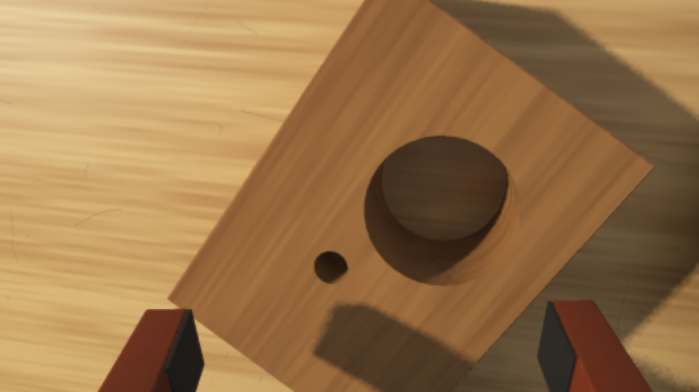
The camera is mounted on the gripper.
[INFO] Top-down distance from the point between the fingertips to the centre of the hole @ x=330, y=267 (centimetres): 1.5 centimetres
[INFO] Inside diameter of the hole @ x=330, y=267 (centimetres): 0.9 centimetres
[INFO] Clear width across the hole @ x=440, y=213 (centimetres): 3.7 centimetres
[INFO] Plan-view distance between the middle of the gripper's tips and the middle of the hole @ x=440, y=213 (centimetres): 2.6 centimetres
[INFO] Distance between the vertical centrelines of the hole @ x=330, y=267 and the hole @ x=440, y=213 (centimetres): 3.1 centimetres
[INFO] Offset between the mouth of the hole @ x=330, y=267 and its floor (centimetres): 1.5 centimetres
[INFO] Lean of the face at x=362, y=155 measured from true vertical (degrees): 90°
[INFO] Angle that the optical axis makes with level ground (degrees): 73°
